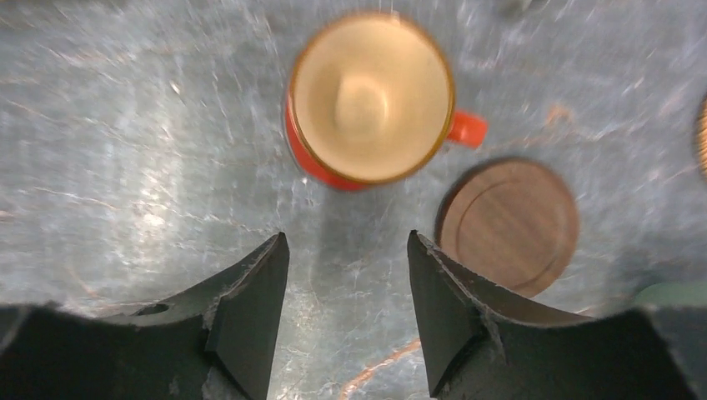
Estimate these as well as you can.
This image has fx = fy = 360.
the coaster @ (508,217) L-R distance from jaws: 94 mm to the right
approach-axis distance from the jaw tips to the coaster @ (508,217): 45 mm
